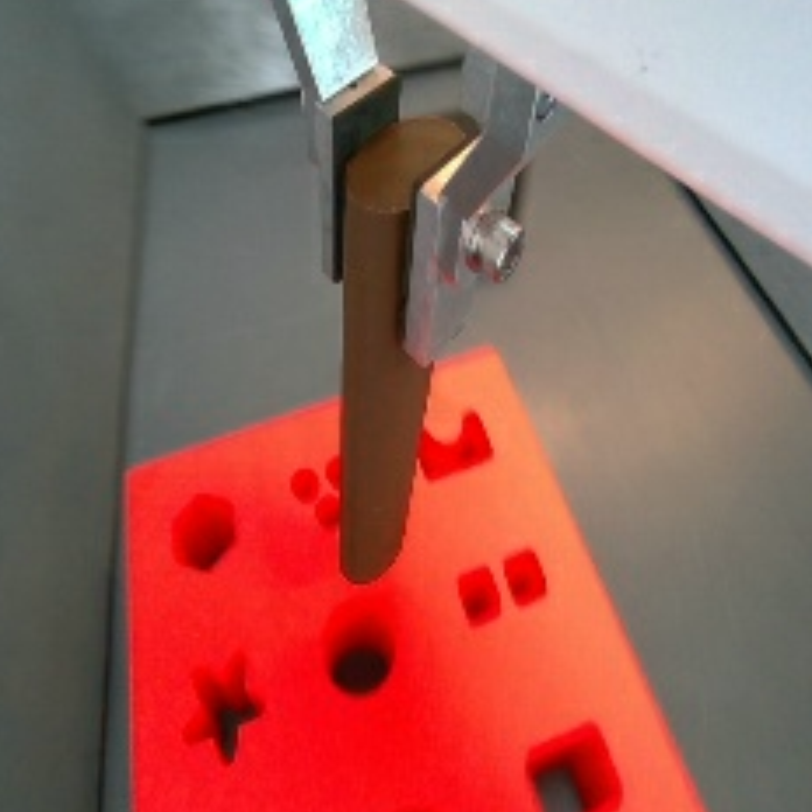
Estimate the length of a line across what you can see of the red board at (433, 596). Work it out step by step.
Physical size ≈ 23.8 cm
Opposite edges: (131, 596), (607, 596)
Size in pixels = 607 − 131 = 476 px
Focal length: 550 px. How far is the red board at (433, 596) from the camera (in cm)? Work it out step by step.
Distance = focal length × physical size ÷ size in pixels = 550 × 23.8 ÷ 476 = 27.5 cm
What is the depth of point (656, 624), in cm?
31.0
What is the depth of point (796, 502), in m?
0.342
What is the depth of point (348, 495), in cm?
20.1
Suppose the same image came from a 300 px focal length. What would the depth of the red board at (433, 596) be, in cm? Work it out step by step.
Distance = focal length × physical size ÷ size in pixels = 300 × 23.8 ÷ 476 = 15.0 cm
